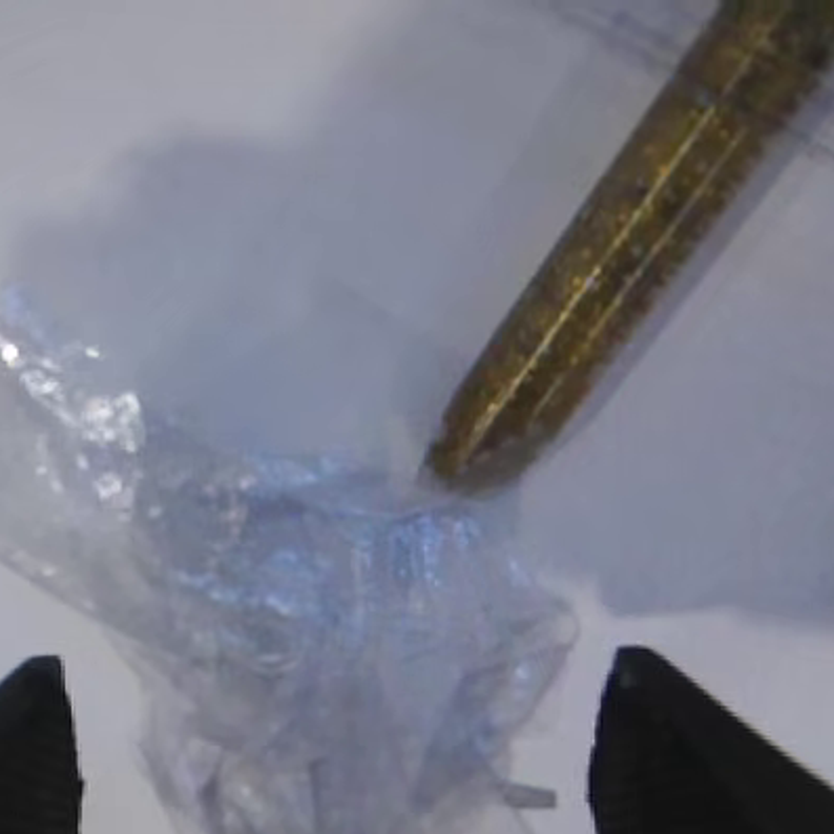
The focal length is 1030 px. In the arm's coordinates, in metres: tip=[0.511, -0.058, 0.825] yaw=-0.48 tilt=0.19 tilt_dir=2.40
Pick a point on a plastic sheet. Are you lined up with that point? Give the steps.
Plastic sheet: pixel (272, 673)
Going straight down, the gripper lands at: (366, 554)
Offset right in the image ≈ -0.015 m
Offset up in the image ≈ -0.021 m
Image right, in the arm's axes = (cos(yaw), sin(yaw)) = (cos(-0.48), sin(-0.48)) = (0.887, -0.462)
Image up, in the arm's axes = (-sin(yaw), cos(yaw)) = (0.462, 0.887)
Move = offset right × image right + offset up × image up = -0.015 × (0.887, -0.462) + (-0.021) × (0.462, 0.887) = (-0.023, -0.012) m
New position = tip + move = (0.511, -0.058) + (-0.023, -0.012) = (0.488, -0.070) m
Length of the move = √((-0.023)² + (-0.012)²) = 0.026 m
Lined up (within 0.02 m)? 0.026 ≥ 0.02, so no
